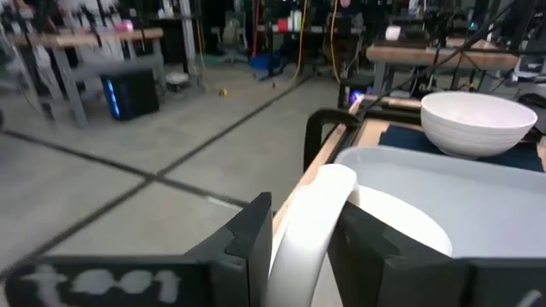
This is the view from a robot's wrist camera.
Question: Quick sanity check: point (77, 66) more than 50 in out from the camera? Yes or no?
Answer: yes

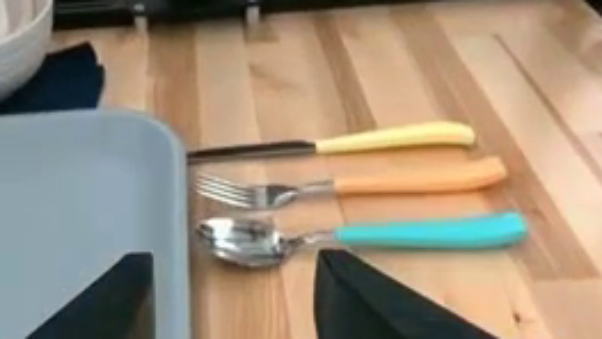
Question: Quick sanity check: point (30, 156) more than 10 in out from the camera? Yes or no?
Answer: yes

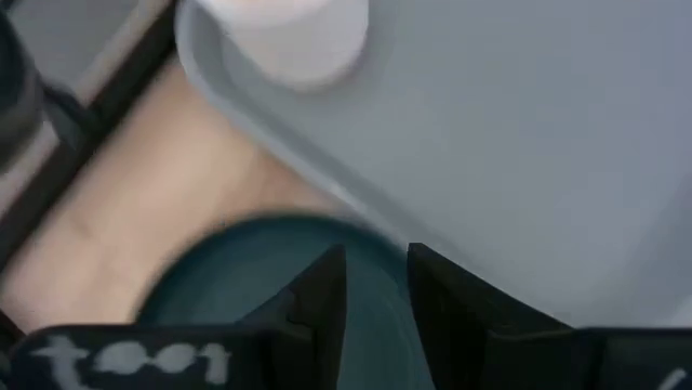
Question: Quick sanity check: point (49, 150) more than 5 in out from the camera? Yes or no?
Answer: yes

